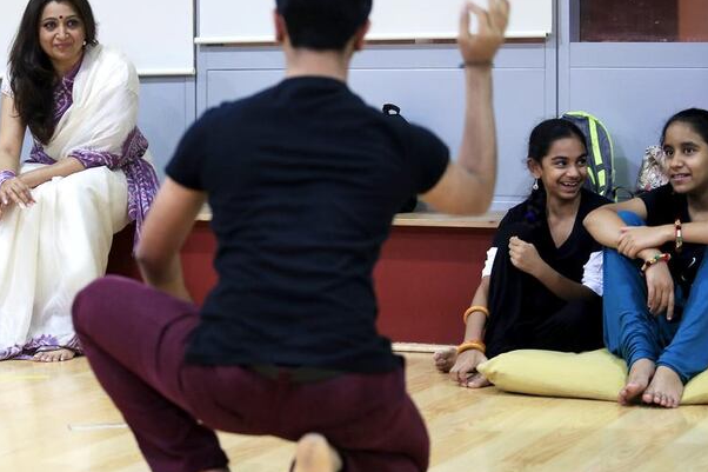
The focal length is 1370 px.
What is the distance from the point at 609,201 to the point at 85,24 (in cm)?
184

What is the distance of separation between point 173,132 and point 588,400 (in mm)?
2192

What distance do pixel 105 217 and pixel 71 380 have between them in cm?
81

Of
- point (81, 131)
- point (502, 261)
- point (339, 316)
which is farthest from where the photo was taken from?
point (81, 131)

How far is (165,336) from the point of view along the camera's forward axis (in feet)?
7.11

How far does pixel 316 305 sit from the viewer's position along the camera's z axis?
205cm

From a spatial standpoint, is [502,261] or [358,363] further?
[502,261]

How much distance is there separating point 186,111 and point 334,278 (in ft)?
10.3

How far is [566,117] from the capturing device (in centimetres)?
451

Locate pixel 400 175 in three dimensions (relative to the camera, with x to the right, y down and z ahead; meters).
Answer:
(0.07, -0.09, 2.12)

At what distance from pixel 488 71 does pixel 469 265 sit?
2191mm

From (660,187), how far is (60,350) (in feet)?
6.24

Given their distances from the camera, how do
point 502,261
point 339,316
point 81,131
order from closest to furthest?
point 339,316
point 502,261
point 81,131

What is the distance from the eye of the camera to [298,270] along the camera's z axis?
2.04 metres

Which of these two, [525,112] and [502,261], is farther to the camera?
[525,112]

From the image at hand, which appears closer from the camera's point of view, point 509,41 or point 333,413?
point 333,413

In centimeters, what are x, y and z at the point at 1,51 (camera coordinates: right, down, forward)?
(-138, -72, 534)

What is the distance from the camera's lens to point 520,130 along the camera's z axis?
4715 millimetres

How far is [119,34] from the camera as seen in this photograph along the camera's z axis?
5.16m

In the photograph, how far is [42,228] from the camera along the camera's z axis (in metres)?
4.41

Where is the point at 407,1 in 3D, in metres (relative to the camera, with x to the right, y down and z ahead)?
(0.19, -0.82, 4.78)

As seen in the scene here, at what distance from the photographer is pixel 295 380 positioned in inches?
81.2

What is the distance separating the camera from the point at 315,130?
207 cm
